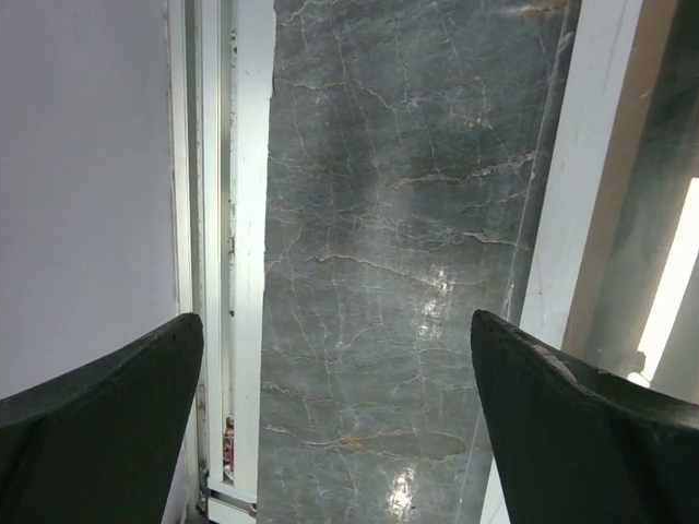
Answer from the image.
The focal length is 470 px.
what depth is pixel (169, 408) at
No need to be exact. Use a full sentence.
From the viewpoint of this photo, pixel (169, 408) is 12 cm away.

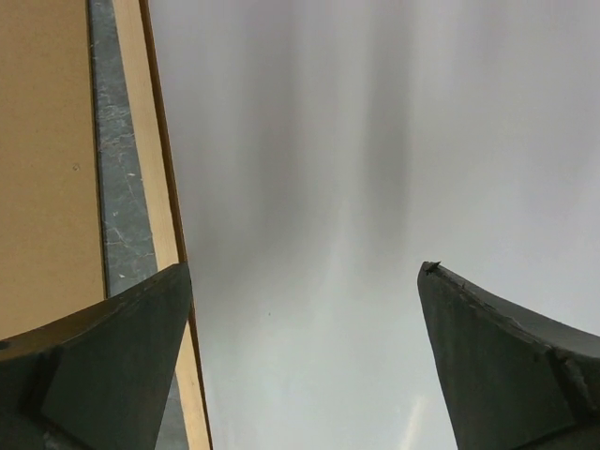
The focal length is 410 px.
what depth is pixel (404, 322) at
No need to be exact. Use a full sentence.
From the viewpoint of this photo, pixel (404, 322) is 26 cm away.

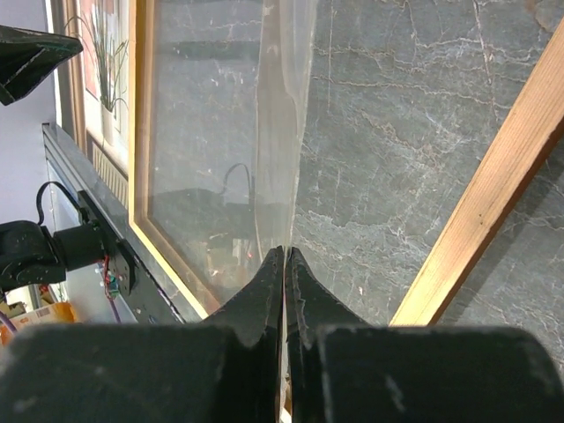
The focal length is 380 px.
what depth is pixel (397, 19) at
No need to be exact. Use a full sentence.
From the viewpoint of this photo, pixel (397, 19) is 18 cm away.

